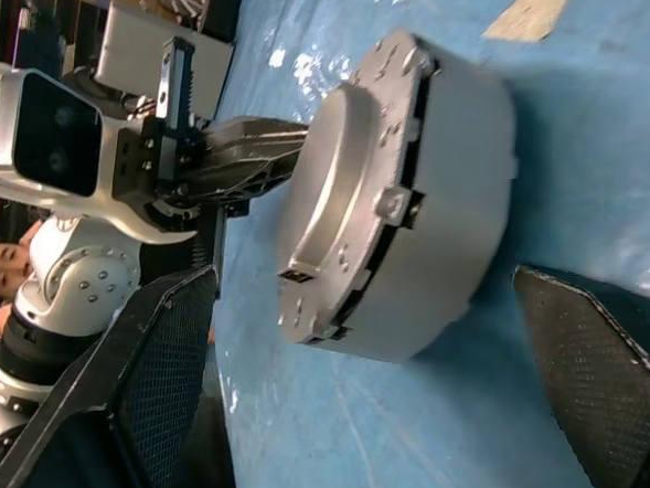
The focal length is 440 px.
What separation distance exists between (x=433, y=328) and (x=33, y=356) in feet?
0.852

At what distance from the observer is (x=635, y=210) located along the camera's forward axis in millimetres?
85

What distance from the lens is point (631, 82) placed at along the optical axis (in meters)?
0.090

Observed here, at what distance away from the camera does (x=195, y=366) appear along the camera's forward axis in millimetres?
84

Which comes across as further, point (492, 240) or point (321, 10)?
point (321, 10)

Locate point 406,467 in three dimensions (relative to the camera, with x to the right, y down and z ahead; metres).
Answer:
(0.023, 0.063, 0.123)

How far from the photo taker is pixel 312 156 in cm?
12.1

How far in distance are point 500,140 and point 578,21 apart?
0.129 feet

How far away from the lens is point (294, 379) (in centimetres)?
19.9

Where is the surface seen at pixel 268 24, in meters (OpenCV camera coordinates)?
(-0.054, -0.212, 0.414)

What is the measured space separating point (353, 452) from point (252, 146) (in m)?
0.115

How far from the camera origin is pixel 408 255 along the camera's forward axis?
9.2 cm

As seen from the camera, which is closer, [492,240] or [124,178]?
[492,240]

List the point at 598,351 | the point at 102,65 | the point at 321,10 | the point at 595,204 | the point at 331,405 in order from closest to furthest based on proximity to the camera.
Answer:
the point at 598,351
the point at 595,204
the point at 331,405
the point at 321,10
the point at 102,65

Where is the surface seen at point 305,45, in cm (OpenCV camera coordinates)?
(-1.3, -13.5, 29.4)

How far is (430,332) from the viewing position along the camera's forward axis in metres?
0.106

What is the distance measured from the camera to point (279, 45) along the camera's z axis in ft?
1.160

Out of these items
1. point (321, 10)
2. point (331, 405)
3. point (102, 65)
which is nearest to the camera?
point (331, 405)

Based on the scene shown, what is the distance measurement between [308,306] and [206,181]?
9.5 cm

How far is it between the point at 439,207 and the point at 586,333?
0.035 metres

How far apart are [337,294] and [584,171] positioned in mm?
61

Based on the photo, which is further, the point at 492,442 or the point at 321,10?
the point at 321,10

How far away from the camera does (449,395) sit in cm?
11.5
